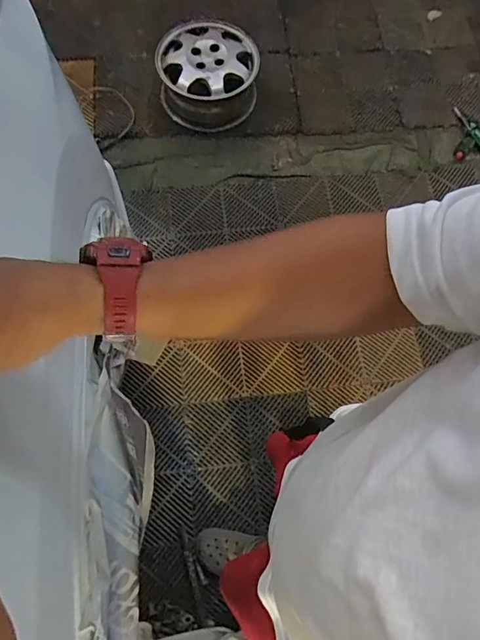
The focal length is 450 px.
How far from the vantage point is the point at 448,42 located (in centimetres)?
215.8

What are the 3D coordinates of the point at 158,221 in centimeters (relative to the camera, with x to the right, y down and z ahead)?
(-28.3, -34.2, 155.1)

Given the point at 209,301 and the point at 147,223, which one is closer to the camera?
the point at 209,301

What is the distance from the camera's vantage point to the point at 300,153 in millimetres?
1687

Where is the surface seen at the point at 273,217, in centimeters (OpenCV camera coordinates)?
(12.1, -37.4, 162.8)

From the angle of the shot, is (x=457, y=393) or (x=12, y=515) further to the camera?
(x=12, y=515)

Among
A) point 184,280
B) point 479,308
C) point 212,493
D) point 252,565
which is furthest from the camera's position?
point 212,493

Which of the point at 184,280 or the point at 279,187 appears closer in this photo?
the point at 184,280

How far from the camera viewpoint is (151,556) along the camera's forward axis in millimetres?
1269

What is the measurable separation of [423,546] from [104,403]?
0.460 m

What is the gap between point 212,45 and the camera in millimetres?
1617

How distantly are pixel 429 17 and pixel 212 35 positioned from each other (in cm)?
110.8

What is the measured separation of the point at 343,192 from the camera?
1681 millimetres

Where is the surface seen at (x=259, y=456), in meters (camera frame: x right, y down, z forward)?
(0.060, 0.425, 1.396)

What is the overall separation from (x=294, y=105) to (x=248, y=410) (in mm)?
1250

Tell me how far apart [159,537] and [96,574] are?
2.869 ft

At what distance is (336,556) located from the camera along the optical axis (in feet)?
1.040

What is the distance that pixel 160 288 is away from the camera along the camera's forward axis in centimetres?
31.4

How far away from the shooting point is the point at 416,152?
176.1 cm

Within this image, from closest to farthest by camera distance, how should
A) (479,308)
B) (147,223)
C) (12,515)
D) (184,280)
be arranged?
(479,308) → (184,280) → (12,515) → (147,223)

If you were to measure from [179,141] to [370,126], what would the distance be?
74.8 cm

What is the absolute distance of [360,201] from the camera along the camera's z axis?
5.523 ft

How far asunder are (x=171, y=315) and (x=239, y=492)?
1.157m
